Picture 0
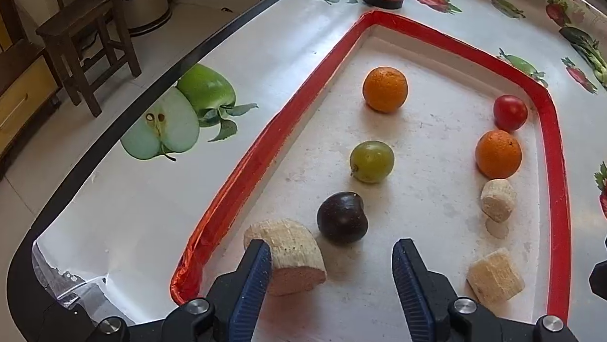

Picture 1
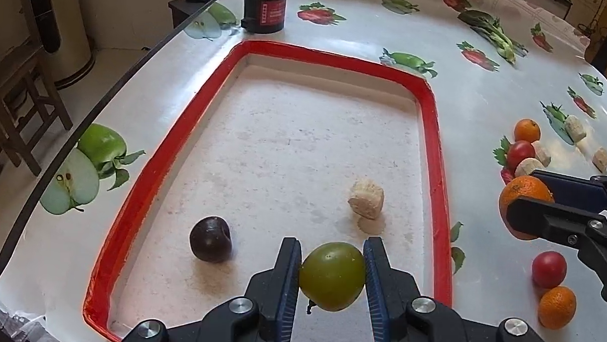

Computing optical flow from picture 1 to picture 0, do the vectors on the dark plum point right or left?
right
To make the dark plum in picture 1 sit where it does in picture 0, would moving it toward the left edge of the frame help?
no
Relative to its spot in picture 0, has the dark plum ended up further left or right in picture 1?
left
